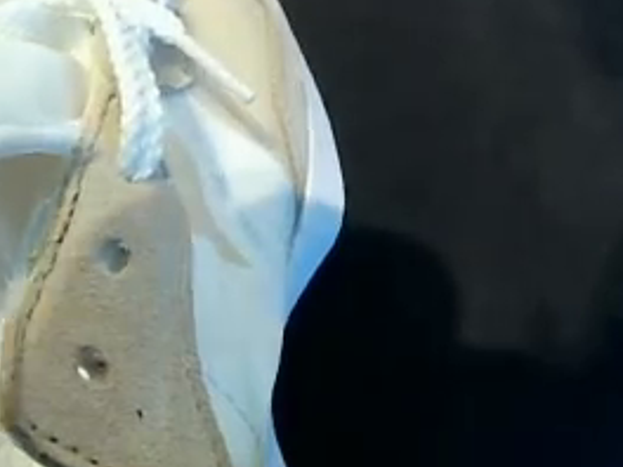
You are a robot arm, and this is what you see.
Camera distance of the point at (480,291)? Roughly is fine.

It's 18cm away.

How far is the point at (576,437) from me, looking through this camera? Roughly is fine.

18cm, roughly.

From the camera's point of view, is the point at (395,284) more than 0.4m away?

No.

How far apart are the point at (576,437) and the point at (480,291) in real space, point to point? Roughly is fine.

~8cm

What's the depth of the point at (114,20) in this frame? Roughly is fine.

Somewhere near 9cm.

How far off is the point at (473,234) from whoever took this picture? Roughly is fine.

Roughly 19cm.

